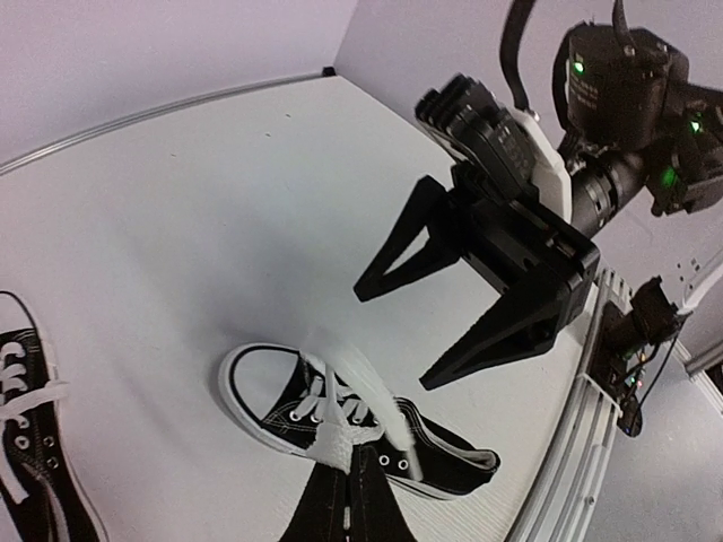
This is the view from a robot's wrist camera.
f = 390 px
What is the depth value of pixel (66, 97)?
About 397 millimeters.

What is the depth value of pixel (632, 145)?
About 167 millimeters.

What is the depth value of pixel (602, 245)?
About 642 millimeters.

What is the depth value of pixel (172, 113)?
About 525 millimeters.

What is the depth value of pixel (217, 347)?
About 336 millimeters.

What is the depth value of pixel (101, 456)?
About 236 millimeters.

